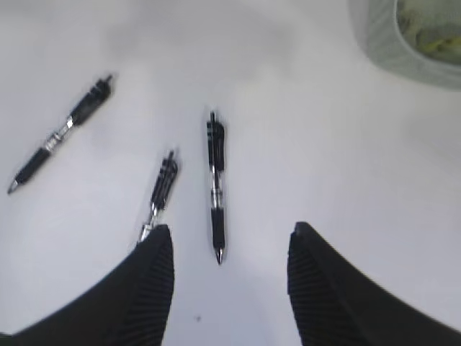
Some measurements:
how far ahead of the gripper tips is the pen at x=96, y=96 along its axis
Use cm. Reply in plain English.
Around 22.2 centimetres forward.
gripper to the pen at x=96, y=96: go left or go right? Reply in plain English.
Left, judging by the image.
